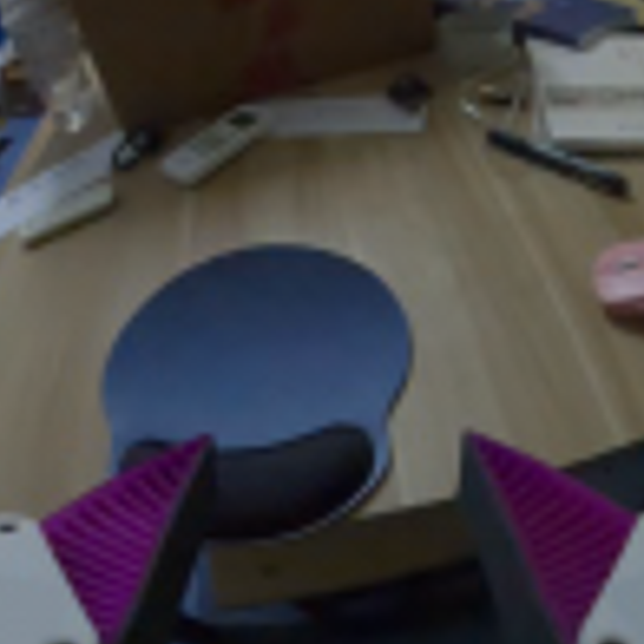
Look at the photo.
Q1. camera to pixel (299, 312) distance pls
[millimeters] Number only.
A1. 428

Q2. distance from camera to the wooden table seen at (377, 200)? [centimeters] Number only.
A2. 50

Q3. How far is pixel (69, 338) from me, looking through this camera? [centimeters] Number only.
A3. 47

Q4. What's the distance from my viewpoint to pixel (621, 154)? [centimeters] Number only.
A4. 47

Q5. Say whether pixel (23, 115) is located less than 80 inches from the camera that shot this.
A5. No.

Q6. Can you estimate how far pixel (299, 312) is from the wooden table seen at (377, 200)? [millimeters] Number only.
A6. 139

